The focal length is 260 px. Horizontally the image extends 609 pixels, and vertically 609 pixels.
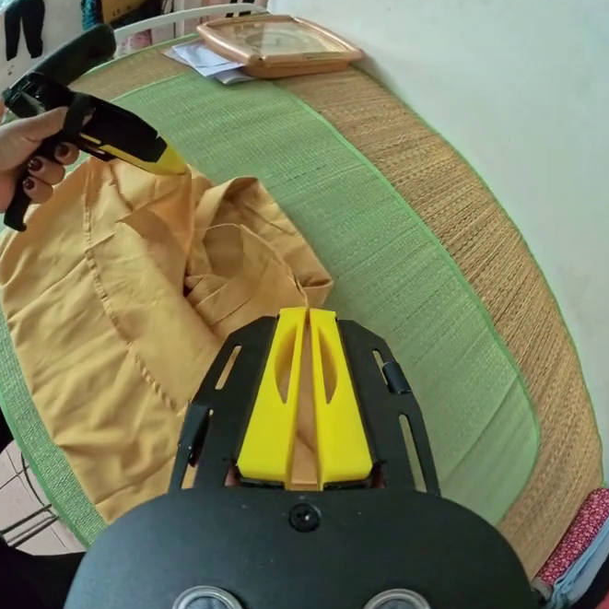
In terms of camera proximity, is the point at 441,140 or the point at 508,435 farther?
the point at 441,140

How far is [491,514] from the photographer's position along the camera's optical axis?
1.283 ft

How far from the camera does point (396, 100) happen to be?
687mm

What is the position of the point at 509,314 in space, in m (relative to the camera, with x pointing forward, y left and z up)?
(0.537, -0.522, -0.018)

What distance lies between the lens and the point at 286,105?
593 mm

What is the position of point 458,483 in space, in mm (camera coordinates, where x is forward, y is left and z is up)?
(405, -327, -373)

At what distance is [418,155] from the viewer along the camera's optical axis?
0.619 meters

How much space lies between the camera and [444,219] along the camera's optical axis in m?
0.570

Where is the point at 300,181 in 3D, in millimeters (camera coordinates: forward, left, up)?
(526, 9, 266)

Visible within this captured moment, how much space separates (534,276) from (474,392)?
453mm

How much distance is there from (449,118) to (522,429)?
0.932 meters

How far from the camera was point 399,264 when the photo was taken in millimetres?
511

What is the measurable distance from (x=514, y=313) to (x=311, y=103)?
79.2cm

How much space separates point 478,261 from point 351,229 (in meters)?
0.345

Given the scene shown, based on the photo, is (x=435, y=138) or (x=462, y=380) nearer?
(x=462, y=380)

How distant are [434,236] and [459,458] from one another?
1.622 feet

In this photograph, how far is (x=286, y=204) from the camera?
50.3cm

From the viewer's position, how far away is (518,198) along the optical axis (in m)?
0.592

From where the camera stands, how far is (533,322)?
1.807ft

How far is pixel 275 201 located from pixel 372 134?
367mm
